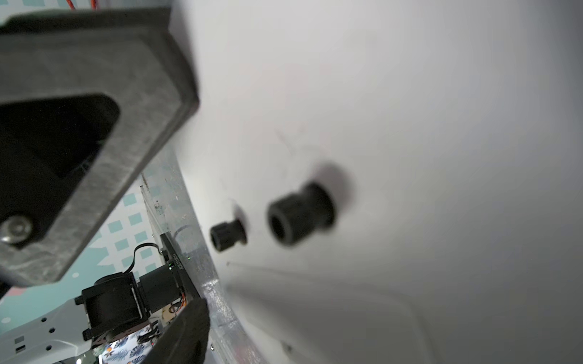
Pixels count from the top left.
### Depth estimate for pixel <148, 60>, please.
4.8 cm

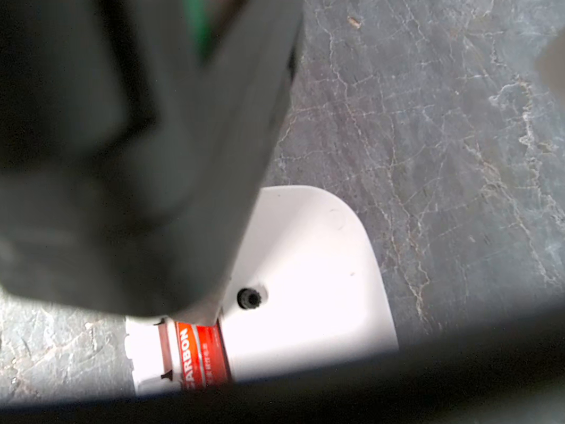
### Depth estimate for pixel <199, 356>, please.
11.8 cm

